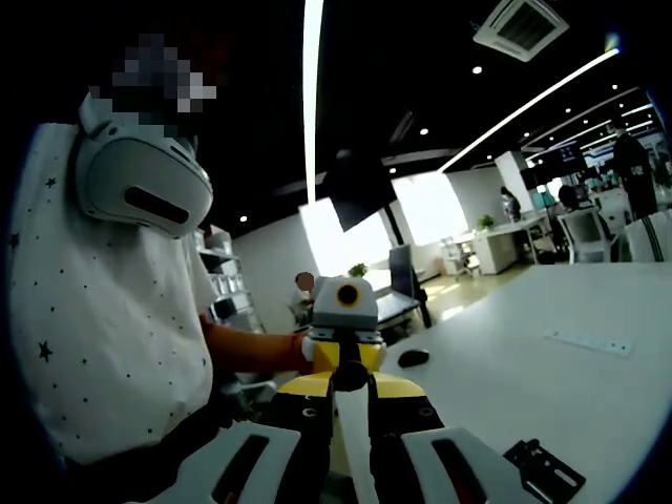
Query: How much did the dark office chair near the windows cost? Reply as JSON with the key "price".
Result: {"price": "can't tell from the photo"}
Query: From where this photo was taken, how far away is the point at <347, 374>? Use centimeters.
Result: 13
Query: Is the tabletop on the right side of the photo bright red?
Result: No, it's white.
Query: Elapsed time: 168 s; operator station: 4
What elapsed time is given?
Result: The elapsed time given is 168 s.
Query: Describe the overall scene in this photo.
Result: This is a wide fisheye view of an open office with a dark ceiling, long strip lights and bright windows. A person in a white shirt with a star pattern stands on the left by a white table, with a white headset-like device in front of their chest. Gripper jaws in black, white and yellow reach in from the bottom, and other people, desks and chairs are in the background.
